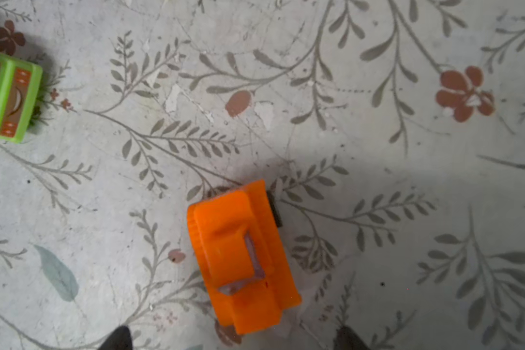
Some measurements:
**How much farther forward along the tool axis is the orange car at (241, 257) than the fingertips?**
Estimated 0.007 m.

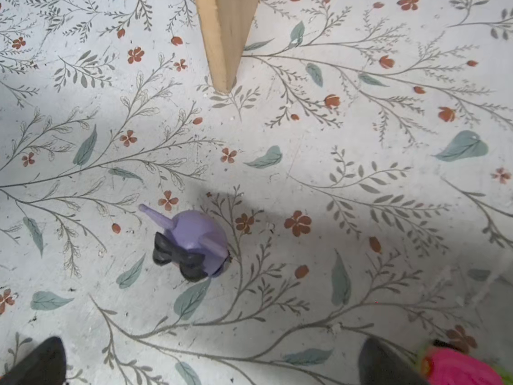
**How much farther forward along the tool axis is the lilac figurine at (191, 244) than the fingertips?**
Estimated 0.065 m.

